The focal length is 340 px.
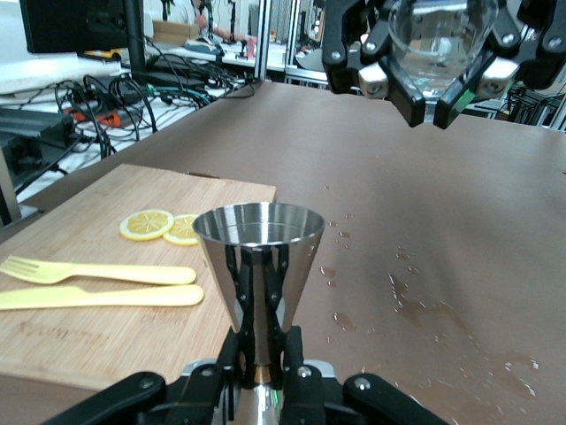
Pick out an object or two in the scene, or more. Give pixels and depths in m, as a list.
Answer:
- jigger (257, 235): 0.138 m
- cup (437, 35): 0.195 m

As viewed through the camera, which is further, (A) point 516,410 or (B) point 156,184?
(B) point 156,184

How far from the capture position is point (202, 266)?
334mm

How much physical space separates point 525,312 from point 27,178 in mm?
632

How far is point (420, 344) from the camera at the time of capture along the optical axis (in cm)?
30.9

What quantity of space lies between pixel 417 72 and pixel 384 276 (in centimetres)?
24.4

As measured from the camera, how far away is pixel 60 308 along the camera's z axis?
26.8cm

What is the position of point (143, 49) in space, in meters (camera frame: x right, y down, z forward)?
(-0.399, -0.468, 0.951)

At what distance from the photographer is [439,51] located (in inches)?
7.75

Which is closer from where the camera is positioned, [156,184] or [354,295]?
[354,295]

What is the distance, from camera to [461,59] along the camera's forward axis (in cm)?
19.4

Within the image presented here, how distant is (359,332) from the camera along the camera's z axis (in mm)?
313

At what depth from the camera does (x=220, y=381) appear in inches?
4.46

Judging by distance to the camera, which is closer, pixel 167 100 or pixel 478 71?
pixel 478 71

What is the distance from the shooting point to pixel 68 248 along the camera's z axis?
33.0 centimetres

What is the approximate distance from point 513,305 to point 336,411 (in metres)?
0.361

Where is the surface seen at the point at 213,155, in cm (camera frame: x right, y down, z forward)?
(-13.5, -11.4, 63.7)
